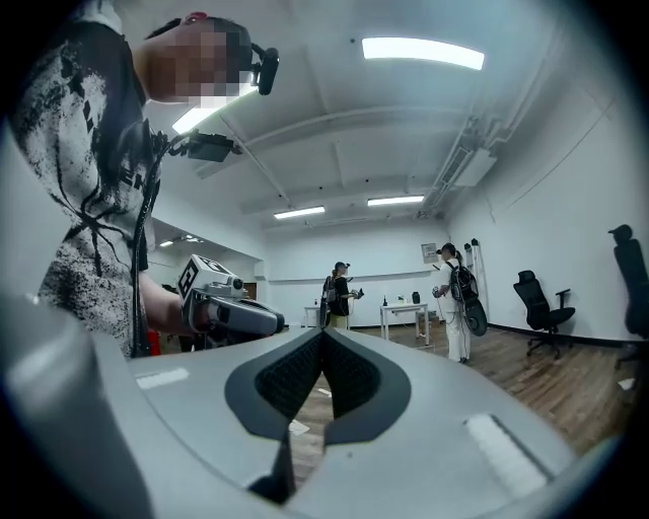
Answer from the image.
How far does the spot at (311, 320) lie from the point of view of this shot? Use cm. 385
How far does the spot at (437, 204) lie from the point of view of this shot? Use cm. 334
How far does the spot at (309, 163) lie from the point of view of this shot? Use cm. 281
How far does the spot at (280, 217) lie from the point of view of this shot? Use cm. 357
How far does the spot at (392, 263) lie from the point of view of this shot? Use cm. 400
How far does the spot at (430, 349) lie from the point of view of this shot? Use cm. 203
